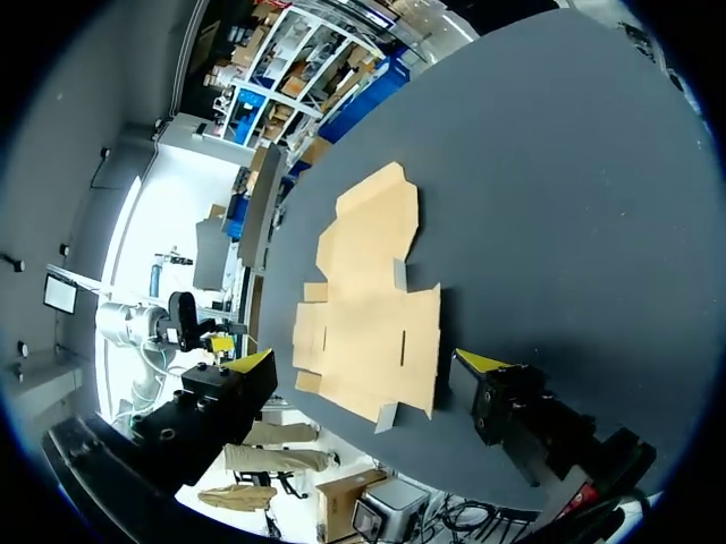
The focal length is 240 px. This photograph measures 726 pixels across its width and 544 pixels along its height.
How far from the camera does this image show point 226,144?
113.71 inches

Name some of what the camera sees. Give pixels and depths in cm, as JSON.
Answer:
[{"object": "box", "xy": [364, 305], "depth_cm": 36.0}]

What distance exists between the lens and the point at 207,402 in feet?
0.177

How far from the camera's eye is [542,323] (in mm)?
161

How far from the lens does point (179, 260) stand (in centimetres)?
147.9

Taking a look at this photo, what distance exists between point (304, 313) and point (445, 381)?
1.107 feet

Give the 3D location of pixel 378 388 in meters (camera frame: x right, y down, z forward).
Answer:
(0.017, 0.157, 0.297)

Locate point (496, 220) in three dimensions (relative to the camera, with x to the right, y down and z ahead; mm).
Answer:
(135, -54, 218)

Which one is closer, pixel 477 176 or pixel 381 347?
pixel 477 176

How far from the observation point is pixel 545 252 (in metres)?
0.171

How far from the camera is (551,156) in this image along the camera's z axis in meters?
0.168

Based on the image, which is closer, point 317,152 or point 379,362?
point 379,362

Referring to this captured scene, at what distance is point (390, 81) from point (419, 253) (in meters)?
2.191

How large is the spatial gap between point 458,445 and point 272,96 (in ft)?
10.594

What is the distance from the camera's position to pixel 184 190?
266.5 cm

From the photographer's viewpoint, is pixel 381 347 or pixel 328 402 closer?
pixel 381 347

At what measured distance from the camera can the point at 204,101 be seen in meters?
2.407

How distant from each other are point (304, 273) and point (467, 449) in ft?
1.623
